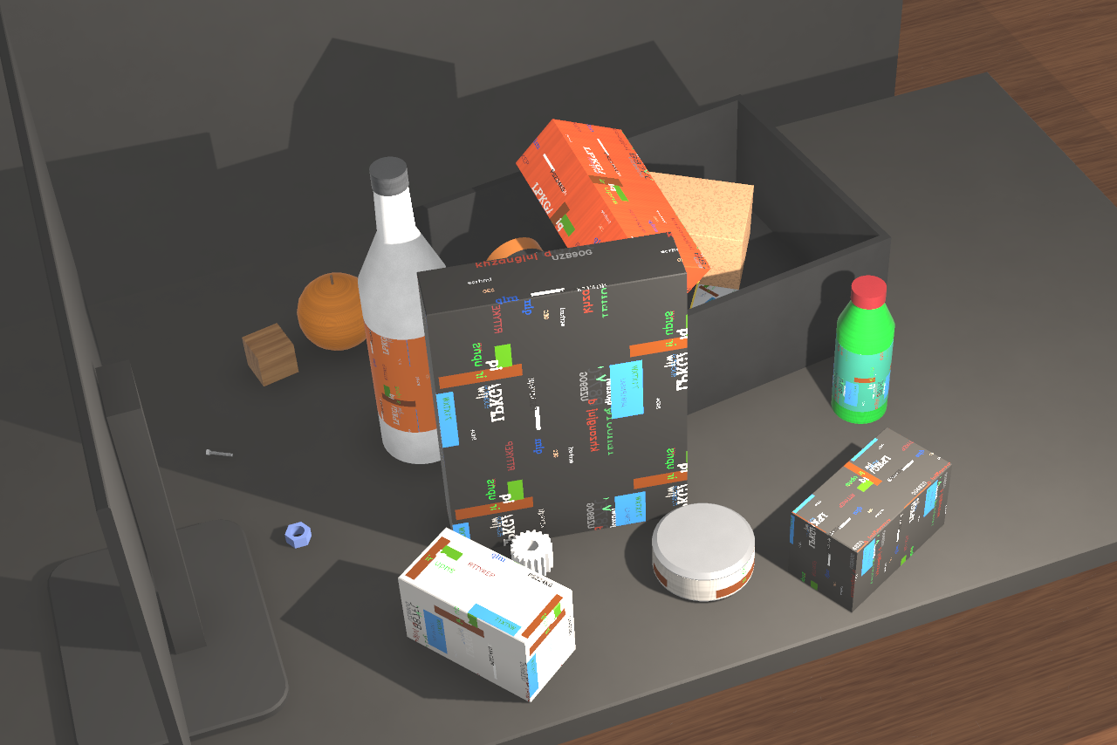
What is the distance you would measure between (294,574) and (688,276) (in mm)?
430

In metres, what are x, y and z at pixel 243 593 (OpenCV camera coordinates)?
(-0.263, 0.184, 1.578)

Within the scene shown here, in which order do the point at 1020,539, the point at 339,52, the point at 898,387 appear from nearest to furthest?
the point at 1020,539 < the point at 898,387 < the point at 339,52

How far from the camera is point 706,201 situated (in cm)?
175.8

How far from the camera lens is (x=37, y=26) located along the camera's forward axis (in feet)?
6.231

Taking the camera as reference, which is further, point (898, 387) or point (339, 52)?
point (339, 52)

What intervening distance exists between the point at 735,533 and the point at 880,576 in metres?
0.124

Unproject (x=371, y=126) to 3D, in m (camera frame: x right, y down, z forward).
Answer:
(-0.209, -0.275, 2.117)

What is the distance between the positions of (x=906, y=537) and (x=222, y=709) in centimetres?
56.9

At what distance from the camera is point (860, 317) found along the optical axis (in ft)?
5.347

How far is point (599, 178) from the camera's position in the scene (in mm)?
1664

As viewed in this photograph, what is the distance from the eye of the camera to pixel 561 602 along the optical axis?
1473mm

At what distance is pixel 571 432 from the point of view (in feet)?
5.048

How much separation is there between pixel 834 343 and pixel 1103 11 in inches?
68.49

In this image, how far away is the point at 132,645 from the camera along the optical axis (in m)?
1.544

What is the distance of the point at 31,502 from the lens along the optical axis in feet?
5.514

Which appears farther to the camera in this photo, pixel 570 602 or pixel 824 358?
pixel 824 358
